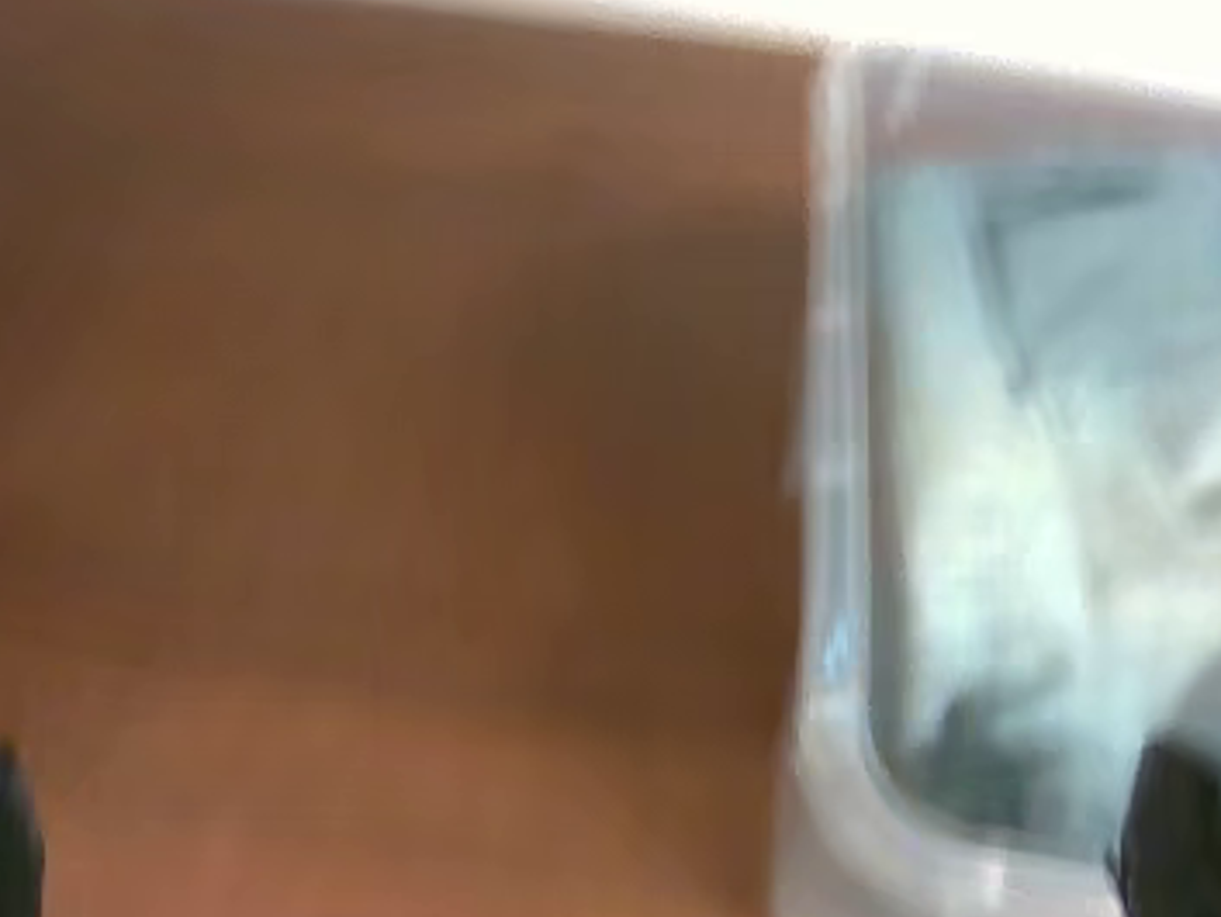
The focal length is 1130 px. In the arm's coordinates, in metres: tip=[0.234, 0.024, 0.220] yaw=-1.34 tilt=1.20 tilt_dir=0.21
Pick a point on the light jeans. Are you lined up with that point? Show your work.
Light jeans: at (1143, 472)
Going straight down, the gripper lands: below the image
Offset right in the image: about 0.157 m
Offset up in the image: about 0.150 m
Image right, in the arm's axes = (cos(yaw), sin(yaw)) = (cos(-1.34), sin(-1.34)) = (0.229, -0.973)
Image up, in the arm's axes = (-sin(yaw), cos(yaw)) = (0.973, 0.229)
Move = offset right * image right + offset up * image up = 0.157 * (0.229, -0.973) + 0.150 * (0.973, 0.229) = (0.182, -0.118) m
New position = tip + move = (0.234, 0.024) + (0.182, -0.118) = (0.416, -0.094) m
Length of the move = sqrt(0.182^2 + (-0.118)^2) = 0.217 m
Lined up (within 0.02 m)? 0.217 >= 0.02, so no
